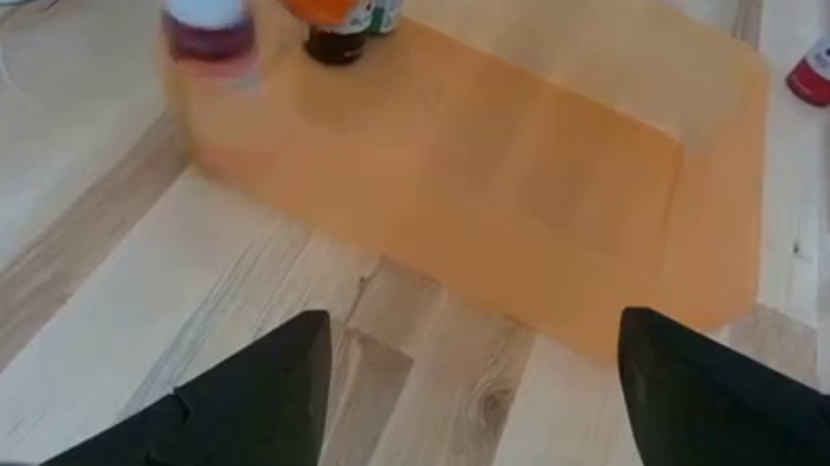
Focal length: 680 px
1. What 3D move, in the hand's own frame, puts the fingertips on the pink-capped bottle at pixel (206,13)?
3.5 in left, 1.7 in up, 6.4 in forward.
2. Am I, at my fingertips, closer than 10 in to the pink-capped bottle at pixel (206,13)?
Yes.
